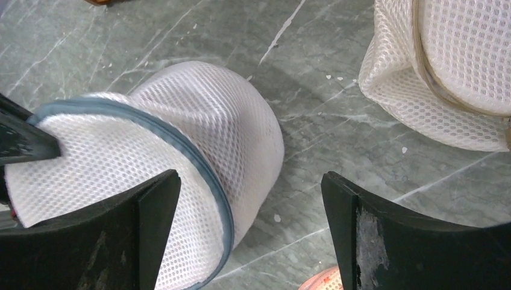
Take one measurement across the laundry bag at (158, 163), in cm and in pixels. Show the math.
True size ~ 15.7 cm
Endpoints: (40, 107), (257, 210)
Size in the image = sqrt((257 - 40)**2 + (210 - 107)**2) = 240 px
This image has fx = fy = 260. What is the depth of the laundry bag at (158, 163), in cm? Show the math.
Depth = focal length * true size / size in the image = 260 * 15.7 / 240 = 17.0 cm
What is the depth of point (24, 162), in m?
0.16
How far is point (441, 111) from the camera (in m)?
0.20
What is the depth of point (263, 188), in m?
0.20
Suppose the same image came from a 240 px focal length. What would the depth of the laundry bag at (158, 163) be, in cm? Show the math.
Depth = focal length * true size / size in the image = 240 * 15.7 / 240 = 15.7 cm
